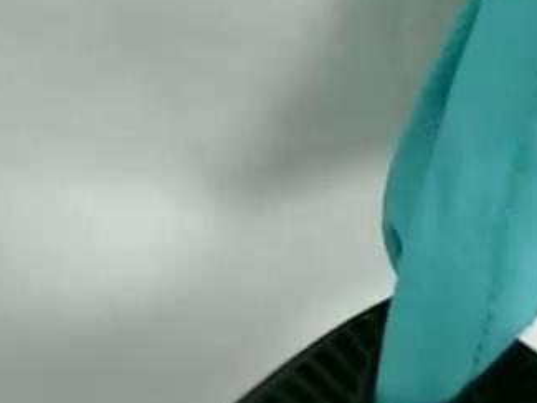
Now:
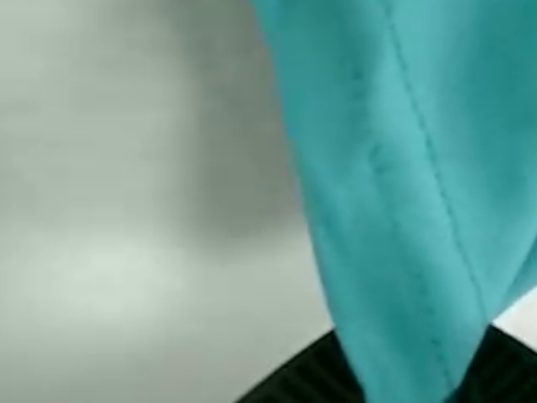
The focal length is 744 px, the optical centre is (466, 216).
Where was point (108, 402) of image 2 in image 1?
[182, 338]
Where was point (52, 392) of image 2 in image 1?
[135, 317]
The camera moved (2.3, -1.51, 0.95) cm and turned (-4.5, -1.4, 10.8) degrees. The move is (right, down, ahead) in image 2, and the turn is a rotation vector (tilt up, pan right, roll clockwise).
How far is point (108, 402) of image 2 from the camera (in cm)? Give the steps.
In image 1: (182, 338)
Lens distortion: small
Corrected for the turn = (182, 338) rotated by (4.5, 1.4, -10.8) degrees = (228, 326)
Parallax in x = 228 - 108 = 120 px
Pixels from centre = 228 - 466 = -238 px
Depth = (focal length * move right - pixels from centre * move ahead) / parallax = (744 * 2.3 - (-238) * 0.95) / 120 = (1711.2 - (-226.1)) / 120 = 1937.3 / 120 = 16.1 cm
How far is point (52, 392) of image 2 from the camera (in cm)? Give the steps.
In image 1: (135, 317)
Lens distortion: small
Corrected for the turn = (135, 317) rotated by (4.5, 1.4, -10.8) degrees = (179, 315)
Parallax in x = 179 - 52 = 127 px
Pixels from centre = 179 - 466 = -287 px
Depth = (focal length * move right - pixels from centre * move ahead) / parallax = (744 * 2.3 - (-287) * 0.95) / 127 = (1711.2 - (-272.65)) / 127 = 1983.85 / 127 = 15.6 cm
